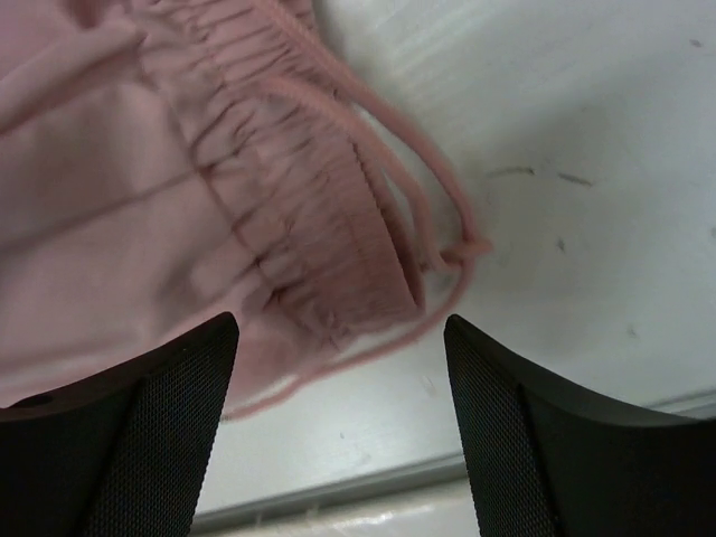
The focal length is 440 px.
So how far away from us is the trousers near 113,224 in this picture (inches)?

6.6 inches, roughly.

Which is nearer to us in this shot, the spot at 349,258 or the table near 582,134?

It's the table near 582,134.

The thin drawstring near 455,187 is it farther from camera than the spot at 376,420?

no

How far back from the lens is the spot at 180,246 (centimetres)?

Roughly 17.0 centimetres from the viewpoint.

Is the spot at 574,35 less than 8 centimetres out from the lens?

no

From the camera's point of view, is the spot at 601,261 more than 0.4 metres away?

no

